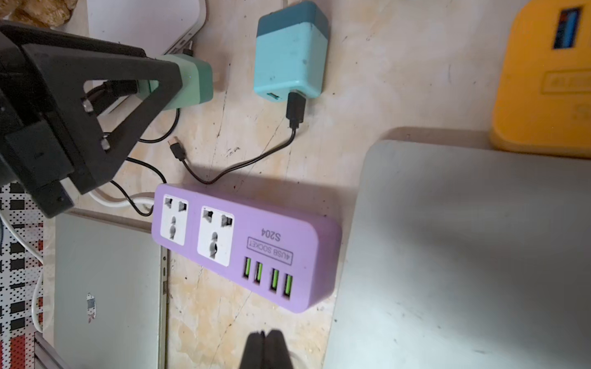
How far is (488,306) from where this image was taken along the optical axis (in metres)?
0.13

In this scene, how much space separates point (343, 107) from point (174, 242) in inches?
6.20

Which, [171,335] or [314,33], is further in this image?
[171,335]

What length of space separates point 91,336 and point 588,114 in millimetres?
482

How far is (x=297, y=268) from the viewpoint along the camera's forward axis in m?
0.15

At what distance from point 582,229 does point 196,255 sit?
0.655 ft

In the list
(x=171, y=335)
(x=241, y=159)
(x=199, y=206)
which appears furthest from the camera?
(x=171, y=335)

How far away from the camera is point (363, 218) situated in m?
0.15

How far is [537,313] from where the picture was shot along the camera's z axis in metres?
0.12

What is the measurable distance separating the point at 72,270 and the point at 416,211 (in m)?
0.46

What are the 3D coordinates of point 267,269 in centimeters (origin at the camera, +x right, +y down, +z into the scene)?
(-1.7, 4.8, 16.3)

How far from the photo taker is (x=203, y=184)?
241 mm

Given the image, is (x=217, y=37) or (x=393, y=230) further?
(x=217, y=37)

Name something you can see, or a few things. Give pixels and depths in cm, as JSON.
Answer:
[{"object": "purple power strip", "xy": [250, 246], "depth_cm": 17.0}, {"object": "orange power strip", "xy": [576, 75], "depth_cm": 10.4}, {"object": "green charger", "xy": [195, 81], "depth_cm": 19.6}]

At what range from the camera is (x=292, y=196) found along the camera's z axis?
0.634 feet

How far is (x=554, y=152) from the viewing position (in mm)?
113

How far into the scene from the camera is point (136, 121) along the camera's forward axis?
0.16 meters

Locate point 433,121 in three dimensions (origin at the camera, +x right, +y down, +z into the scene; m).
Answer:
(0.069, -0.030, 0.153)
